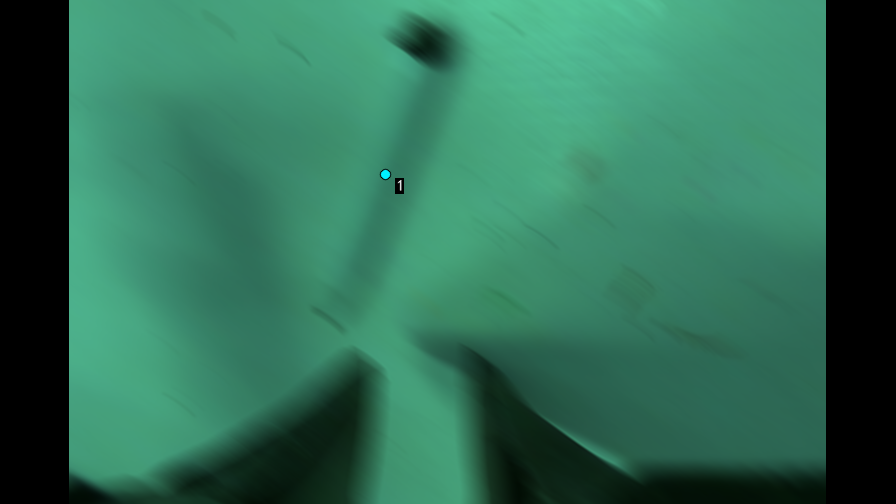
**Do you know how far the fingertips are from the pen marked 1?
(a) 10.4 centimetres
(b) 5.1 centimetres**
b

